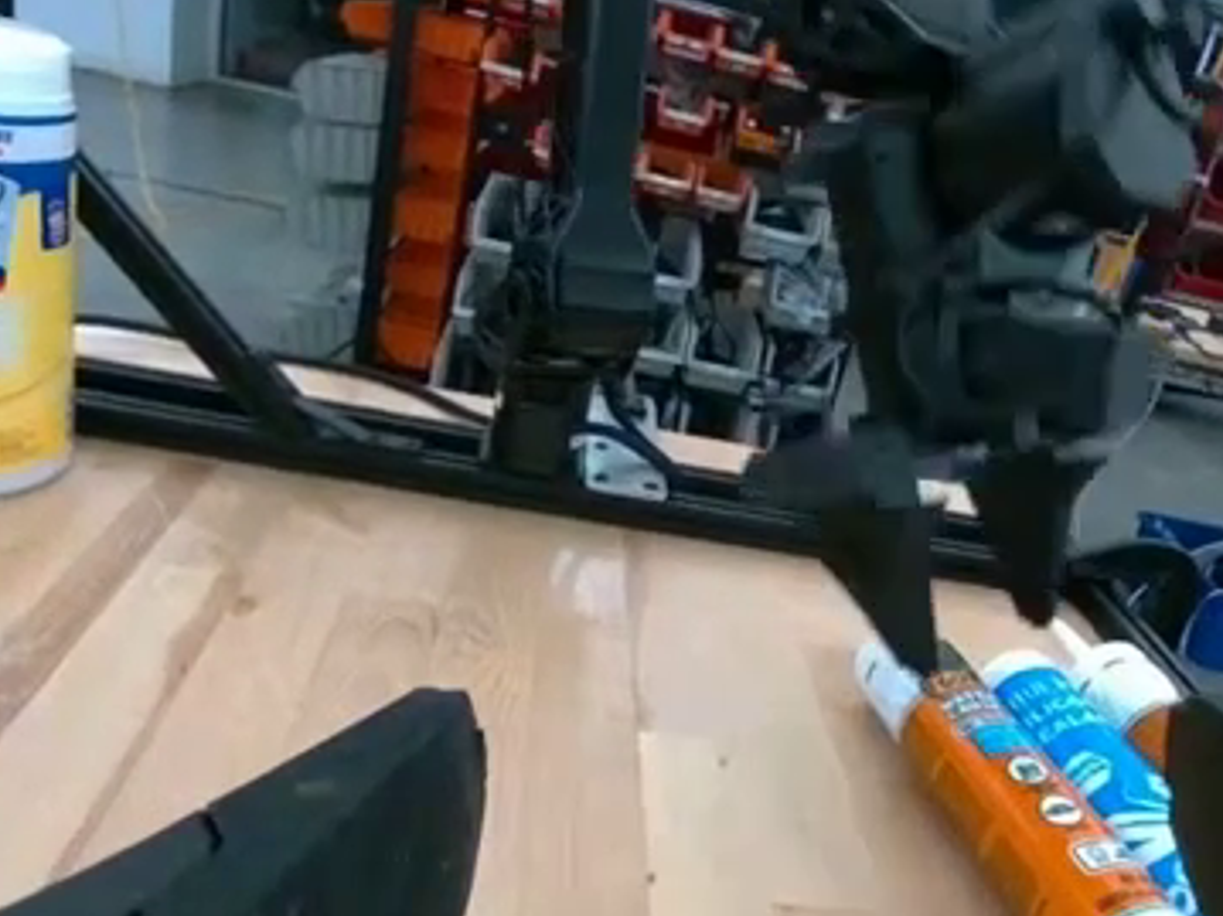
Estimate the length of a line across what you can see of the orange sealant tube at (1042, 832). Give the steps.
True span ≈ 4.5 cm
Opposite edges: (988, 870), (1086, 802)
Apparent span = √((1086 − 988)² + (870 − 802)²) = 119 px
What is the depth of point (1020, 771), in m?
0.439
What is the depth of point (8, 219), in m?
0.480
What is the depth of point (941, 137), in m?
0.388
